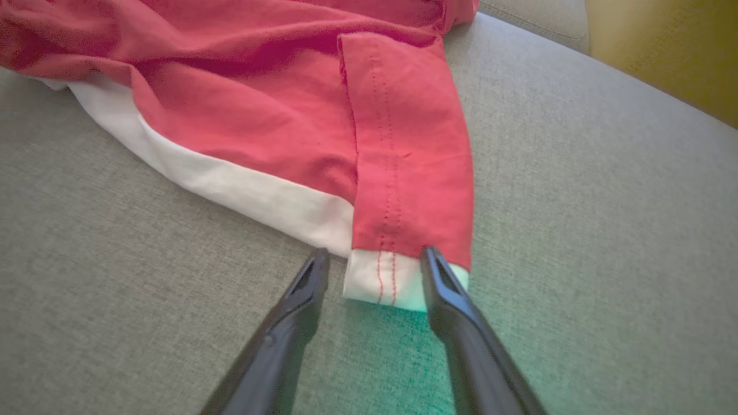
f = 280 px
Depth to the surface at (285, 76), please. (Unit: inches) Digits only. 8.1
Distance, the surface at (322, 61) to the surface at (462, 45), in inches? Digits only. 5.1
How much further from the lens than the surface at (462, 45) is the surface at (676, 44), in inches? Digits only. 3.2
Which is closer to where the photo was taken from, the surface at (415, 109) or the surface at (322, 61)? surface at (415, 109)
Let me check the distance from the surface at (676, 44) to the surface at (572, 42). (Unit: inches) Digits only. 5.7
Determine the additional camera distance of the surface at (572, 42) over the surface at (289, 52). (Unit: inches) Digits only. 9.7
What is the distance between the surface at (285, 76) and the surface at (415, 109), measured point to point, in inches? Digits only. 4.0
